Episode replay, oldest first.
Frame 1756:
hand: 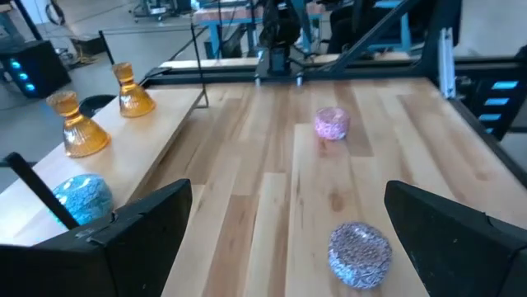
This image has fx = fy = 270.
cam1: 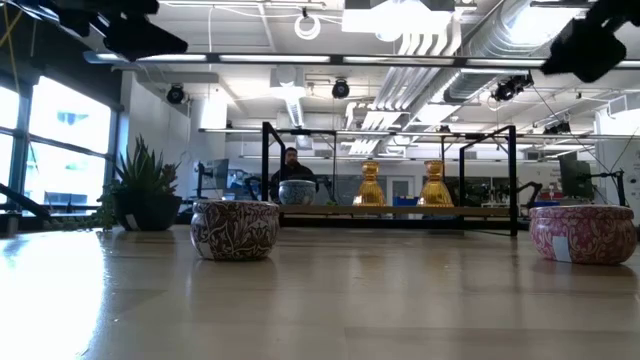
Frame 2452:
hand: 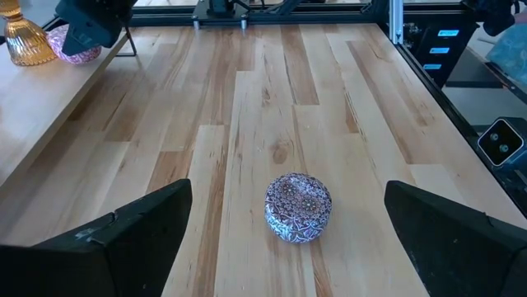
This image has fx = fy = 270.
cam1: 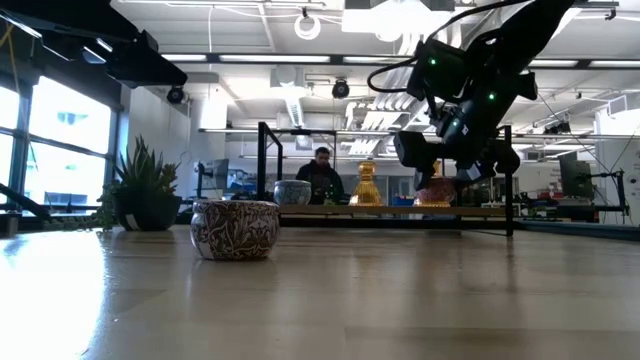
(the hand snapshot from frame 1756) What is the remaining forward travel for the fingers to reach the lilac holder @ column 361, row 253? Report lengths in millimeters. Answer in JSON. {"answer_mm": 118}
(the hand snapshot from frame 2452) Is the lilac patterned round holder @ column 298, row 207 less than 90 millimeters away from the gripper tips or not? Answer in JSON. {"answer": false}
